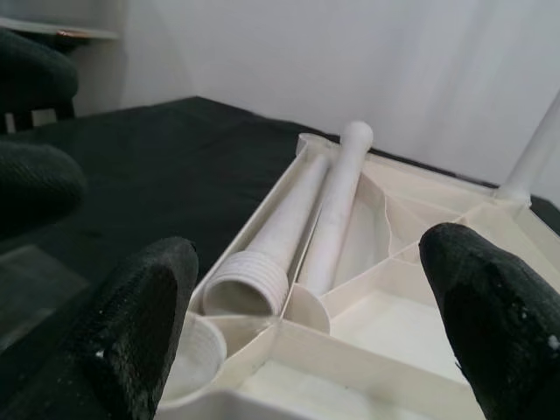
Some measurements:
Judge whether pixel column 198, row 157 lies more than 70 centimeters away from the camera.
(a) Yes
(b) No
(b) No
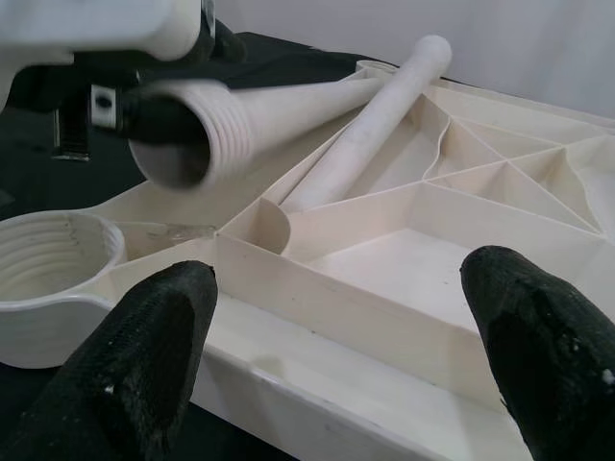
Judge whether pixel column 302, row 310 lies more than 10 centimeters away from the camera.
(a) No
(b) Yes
(b) Yes
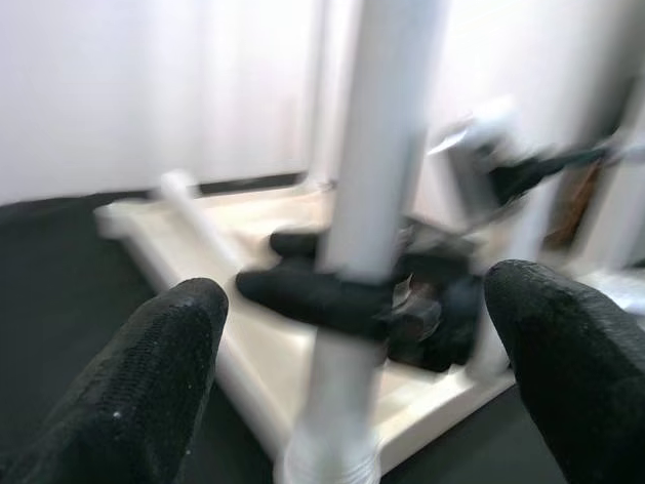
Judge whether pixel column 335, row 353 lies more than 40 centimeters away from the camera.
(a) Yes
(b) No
(b) No
